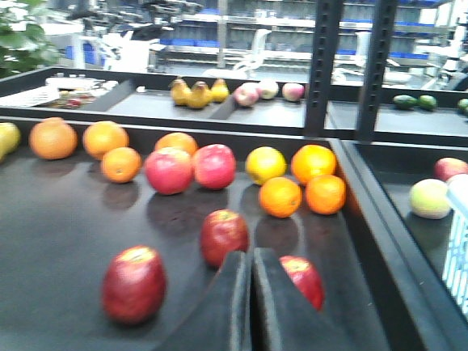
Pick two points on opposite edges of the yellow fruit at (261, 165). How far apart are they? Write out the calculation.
Physical size ≈ 8.6 cm
Edge pixels: (246, 172), (283, 155)
Size in pixels = √((283 − 246)² + (172 − 155)²) = 41 px
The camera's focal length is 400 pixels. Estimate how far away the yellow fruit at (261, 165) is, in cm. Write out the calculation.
Depth = focal length × physical size ÷ size in pixels = 400 × 8.6 ÷ 41 = 83.9 cm
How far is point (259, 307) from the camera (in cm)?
9.5
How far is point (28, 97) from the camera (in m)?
1.355
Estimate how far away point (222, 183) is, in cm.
80.3
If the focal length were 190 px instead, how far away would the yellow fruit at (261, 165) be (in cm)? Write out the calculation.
Depth = focal length × physical size ÷ size in pixels = 190 × 8.6 ÷ 41 = 39.9 cm
